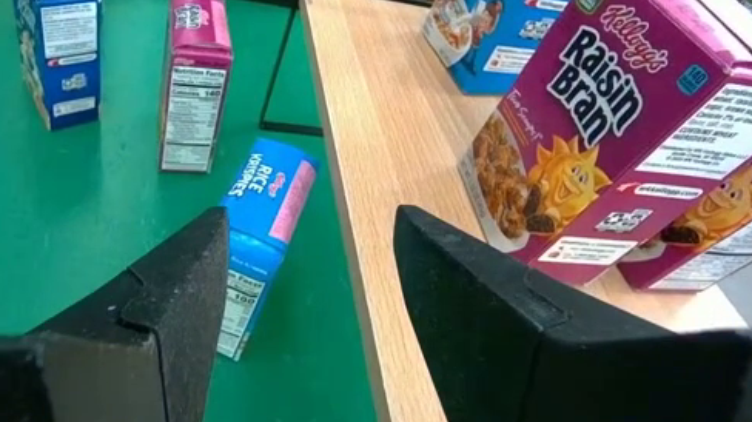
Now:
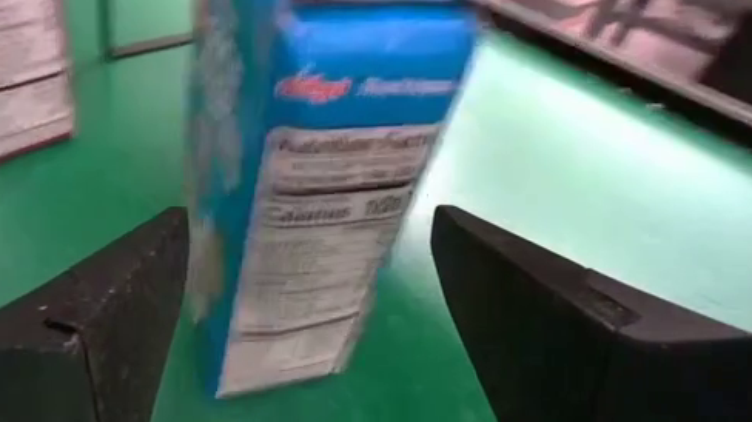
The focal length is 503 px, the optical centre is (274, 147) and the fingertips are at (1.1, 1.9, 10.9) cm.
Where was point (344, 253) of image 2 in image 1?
[231, 310]
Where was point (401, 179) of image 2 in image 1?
[255, 295]
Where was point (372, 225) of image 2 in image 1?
[241, 305]
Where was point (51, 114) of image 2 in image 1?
[197, 160]
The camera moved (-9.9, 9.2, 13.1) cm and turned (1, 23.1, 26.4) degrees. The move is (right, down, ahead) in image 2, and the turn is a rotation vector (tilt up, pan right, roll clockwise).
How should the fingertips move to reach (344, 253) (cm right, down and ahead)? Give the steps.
Same point in image 1: (231, 310)
Lens distortion: small
Corrected for the turn = (231, 310) rotated by (-1, -23.1, -26.4) degrees = (107, 386)
Disparity in x = 107 - 344 = -237 px
Pixels from centre = 107 - 274 = -167 px
Depth = (focal length * move right - pixels from centre * move ahead) / disparity = (503 * (-9.9) - (-167) * 13.1) / (-237) = (-4979.7 - (-2187.7)) / (-237) = -2792 / (-237) = 11.8 cm
Right of the camera = (x - centre x) * depth / focal length = (344 - 274) * 11.8 / 503 = 1.6 cm
Down from the camera = (y - centre y) * depth / focal length = (253 - 147) * 11.8 / 503 = 2.5 cm
Offset = (right, down, depth) - fingertips = (1.6, 2.5, 11.8) - (1.1, 1.9, 10.9) = (0.5, 0.6, 0.9) cm
Is that point where the fingertips would close? maybe
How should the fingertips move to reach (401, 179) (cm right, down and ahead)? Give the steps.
Same point in image 1: (255, 295)
Lens distortion: small
Corrected for the turn = (255, 295) rotated by (-1, -23.1, -26.4) degrees = (124, 356)
Disparity in x = 124 - 401 = -277 px
Pixels from centre = 124 - 274 = -150 px
Depth = (focal length * move right - pixels from centre * move ahead) / disparity = (503 * (-9.9) - (-150) * 13.1) / (-277) = (-4979.7 - (-1965)) / (-277) = -3014.7 / (-277) = 10.9 cm
Right of the camera = (x - centre x) * depth / focal length = (401 - 274) * 10.9 / 503 = 2.8 cm
Down from the camera = (y - centre y) * depth / focal length = (179 - 147) * 10.9 / 503 = 0.7 cm
Offset = (right, down, depth) - fingertips = (2.8, 0.7, 10.9) - (1.1, 1.9, 10.9) = (1.7, -1.2, 0.0) cm
Is that point where the fingertips would close? maybe
